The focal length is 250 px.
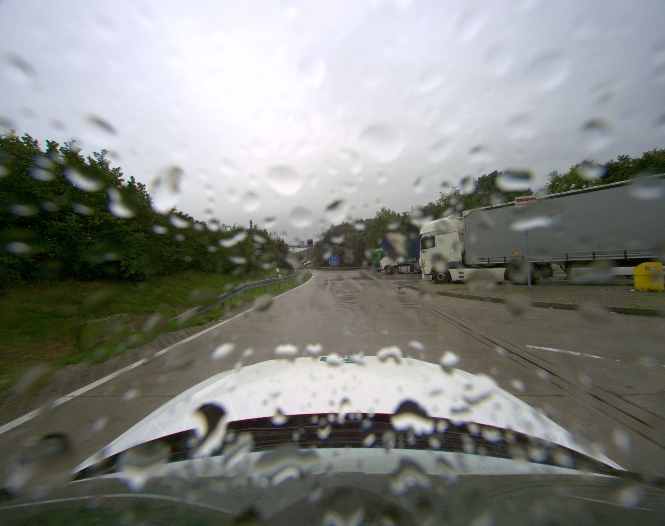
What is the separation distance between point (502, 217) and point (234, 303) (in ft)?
42.4

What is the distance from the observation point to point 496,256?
12.4 m

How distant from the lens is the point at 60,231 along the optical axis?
306 inches

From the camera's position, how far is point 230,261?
16.9m

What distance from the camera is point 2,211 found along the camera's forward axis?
6214 mm

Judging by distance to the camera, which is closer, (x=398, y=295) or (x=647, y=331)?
(x=647, y=331)

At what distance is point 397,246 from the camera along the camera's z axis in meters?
30.2

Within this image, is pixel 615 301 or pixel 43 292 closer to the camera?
pixel 615 301

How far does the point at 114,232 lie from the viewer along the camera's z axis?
31.1ft

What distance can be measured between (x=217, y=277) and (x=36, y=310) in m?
8.94

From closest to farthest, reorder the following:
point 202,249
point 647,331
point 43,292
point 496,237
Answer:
point 647,331 < point 43,292 < point 496,237 < point 202,249

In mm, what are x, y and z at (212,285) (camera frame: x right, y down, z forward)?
(-6826, 1292, 13617)

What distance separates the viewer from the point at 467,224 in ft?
43.9

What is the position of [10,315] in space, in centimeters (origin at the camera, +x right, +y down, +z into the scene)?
(-753, 122, 573)

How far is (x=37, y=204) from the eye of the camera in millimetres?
7080

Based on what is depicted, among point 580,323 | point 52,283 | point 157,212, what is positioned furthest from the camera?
point 157,212

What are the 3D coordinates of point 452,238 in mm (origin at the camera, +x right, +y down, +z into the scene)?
(6512, -1294, 13987)

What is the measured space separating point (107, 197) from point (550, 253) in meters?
17.8

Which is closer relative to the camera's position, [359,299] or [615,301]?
[615,301]

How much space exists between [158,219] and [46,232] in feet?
11.8

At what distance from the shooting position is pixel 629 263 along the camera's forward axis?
31.8ft

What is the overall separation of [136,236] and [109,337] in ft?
19.1

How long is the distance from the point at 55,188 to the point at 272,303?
7.77 metres
